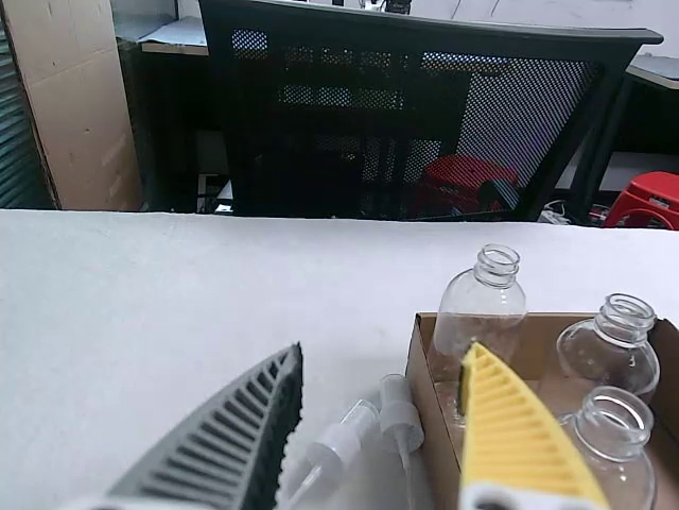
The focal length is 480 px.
Can you see whether pixel (372, 124) or pixel (640, 287) is farther from the camera? -> Pixel (372, 124) is further.
Could you estimate how far pixel (193, 326) is from the camera? -> Depth: 0.396 meters.
What distance is pixel (411, 173) from the camera at? -> I'd estimate 0.795 meters.
camera to pixel (330, 86) distance pls -> The camera is 0.701 meters from pixel (330, 86).
